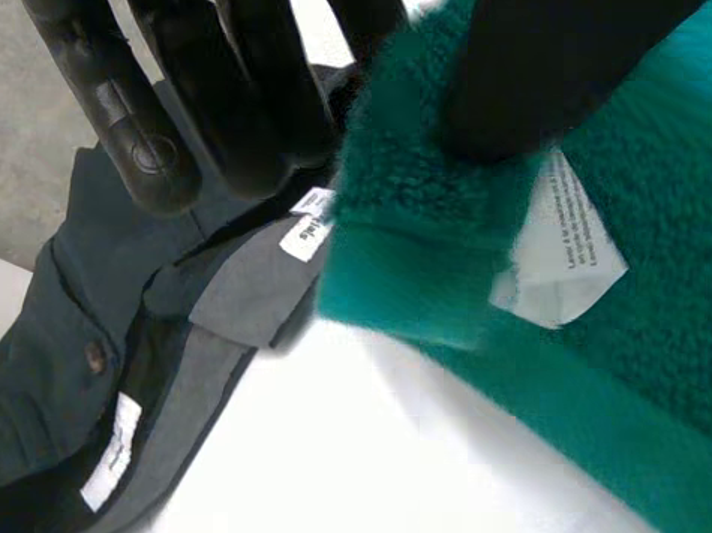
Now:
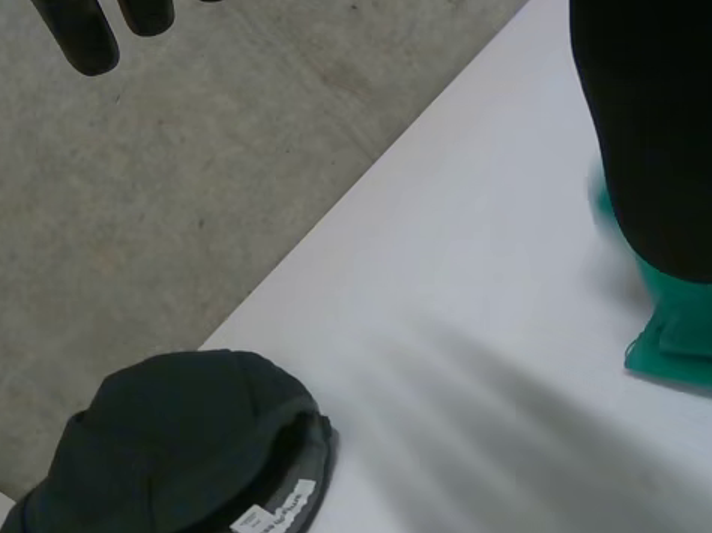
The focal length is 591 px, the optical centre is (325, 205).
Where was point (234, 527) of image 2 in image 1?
[295, 210]
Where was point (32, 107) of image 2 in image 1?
out of view
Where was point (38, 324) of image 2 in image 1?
[24, 93]
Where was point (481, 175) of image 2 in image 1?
out of view
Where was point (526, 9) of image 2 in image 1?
out of view
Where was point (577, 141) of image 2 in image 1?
out of view
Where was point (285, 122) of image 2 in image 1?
out of view
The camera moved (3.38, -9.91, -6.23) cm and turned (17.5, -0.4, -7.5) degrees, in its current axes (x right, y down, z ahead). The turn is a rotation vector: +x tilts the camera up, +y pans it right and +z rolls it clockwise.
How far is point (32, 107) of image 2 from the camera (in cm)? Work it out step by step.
Same point in image 1: out of view, so can't triangulate
Depth ≈ 60.7 cm
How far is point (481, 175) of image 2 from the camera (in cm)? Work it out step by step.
Same point in image 1: out of view, so can't triangulate
Depth ≈ 48.9 cm
